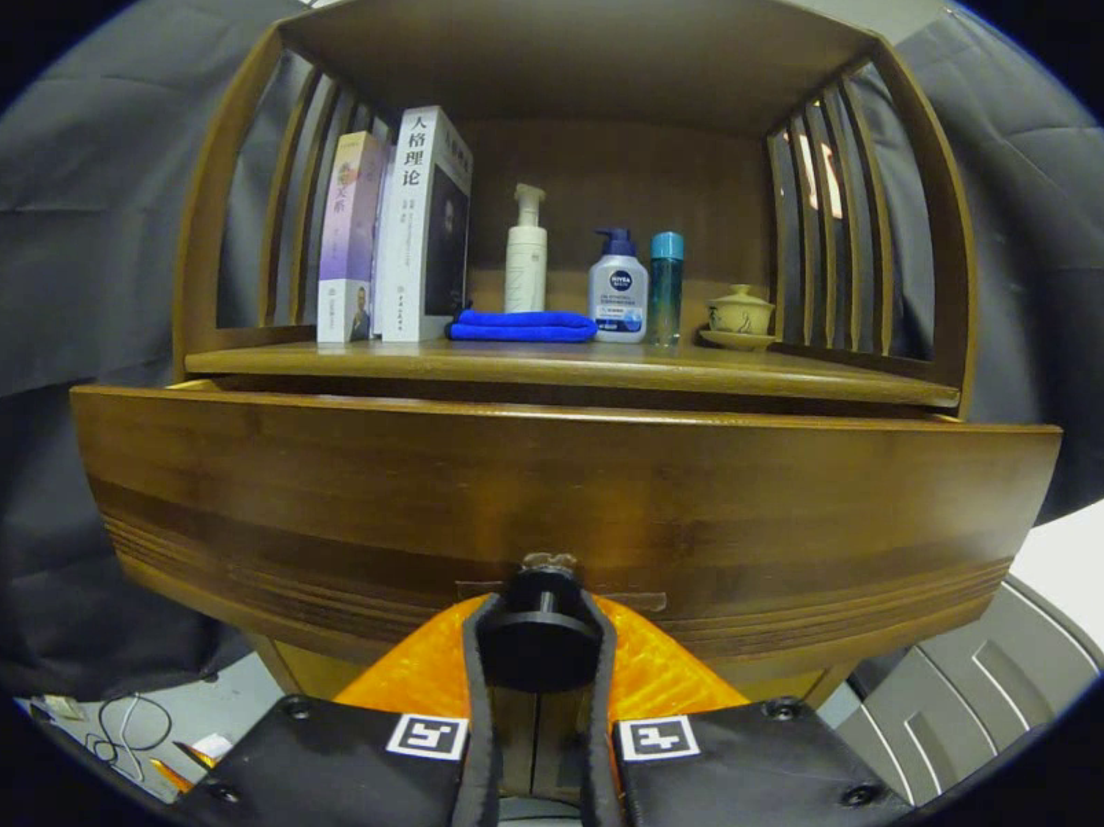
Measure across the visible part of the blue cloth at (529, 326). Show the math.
Actual span ≈ 13.1 cm
Opposite edges: (451, 325), (596, 327)
Apparent span = √((596 - 451)² + (327 - 325)²) = 145 px
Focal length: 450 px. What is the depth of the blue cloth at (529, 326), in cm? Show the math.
Distance = focal length · actual span / apparent span = 450 · 13.1 / 145 = 40.7 cm
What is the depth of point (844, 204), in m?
0.32
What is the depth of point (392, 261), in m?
0.35
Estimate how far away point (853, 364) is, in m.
0.34
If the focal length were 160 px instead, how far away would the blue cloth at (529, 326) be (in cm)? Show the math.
Distance = focal length · actual span / apparent span = 160 · 13.1 / 145 = 14.5 cm
